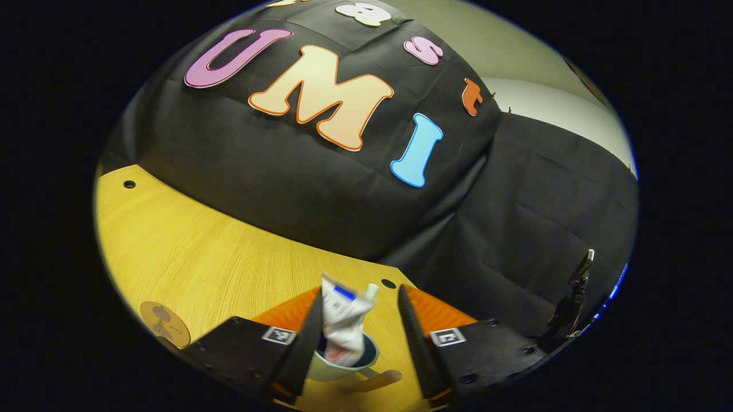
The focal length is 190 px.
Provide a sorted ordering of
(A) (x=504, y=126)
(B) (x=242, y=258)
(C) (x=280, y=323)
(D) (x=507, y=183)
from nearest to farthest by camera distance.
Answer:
(C) (x=280, y=323) → (B) (x=242, y=258) → (D) (x=507, y=183) → (A) (x=504, y=126)

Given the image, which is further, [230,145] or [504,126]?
[504,126]

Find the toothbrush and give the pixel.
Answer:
(372,290)

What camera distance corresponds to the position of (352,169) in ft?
1.719

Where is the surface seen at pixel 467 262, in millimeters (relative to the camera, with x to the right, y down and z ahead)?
(398, 236, 626)

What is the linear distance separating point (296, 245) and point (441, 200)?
1.936 ft

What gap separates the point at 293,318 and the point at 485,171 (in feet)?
2.968

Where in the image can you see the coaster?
[165, 324]

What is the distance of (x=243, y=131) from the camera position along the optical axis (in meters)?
0.351

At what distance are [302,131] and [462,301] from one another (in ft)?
2.735

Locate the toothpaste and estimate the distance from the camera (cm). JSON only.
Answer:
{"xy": [342, 332], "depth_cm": 9.6}

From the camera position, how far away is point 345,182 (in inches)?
20.84

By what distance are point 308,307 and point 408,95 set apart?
0.682 metres

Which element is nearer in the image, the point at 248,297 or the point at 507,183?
the point at 248,297

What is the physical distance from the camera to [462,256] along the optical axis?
66.1 centimetres

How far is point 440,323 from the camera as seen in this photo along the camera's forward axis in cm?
7.6

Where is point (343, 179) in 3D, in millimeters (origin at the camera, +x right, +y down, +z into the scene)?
(-71, -102, 524)

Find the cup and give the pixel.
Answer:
[330,370]

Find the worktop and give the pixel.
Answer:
[189, 252]

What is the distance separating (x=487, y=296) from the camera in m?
0.472

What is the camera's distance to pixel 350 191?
546 mm
